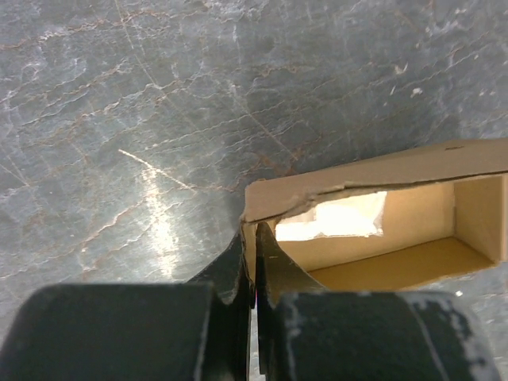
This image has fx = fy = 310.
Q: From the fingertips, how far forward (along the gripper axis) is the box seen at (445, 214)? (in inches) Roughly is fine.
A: ~3 inches
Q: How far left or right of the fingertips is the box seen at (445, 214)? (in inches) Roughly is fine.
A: 7 inches to the right
